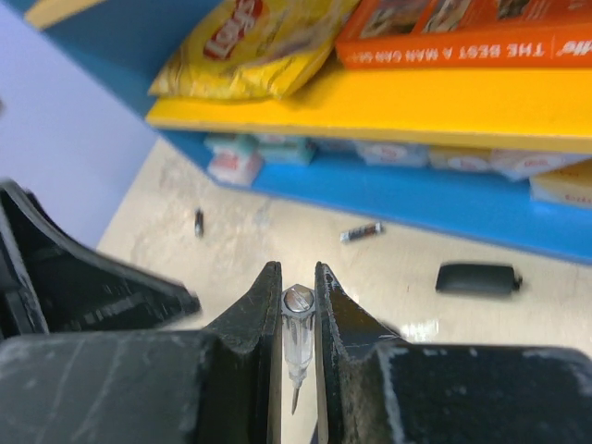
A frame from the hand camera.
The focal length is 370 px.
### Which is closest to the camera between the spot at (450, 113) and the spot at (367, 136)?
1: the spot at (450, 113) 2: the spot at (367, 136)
1

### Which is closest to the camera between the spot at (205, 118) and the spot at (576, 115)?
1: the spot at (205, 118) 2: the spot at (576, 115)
2

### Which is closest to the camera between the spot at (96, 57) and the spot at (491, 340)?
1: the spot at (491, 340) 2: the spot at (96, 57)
1

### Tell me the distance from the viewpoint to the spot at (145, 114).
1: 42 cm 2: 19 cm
1

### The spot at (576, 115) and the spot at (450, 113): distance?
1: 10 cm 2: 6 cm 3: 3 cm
2

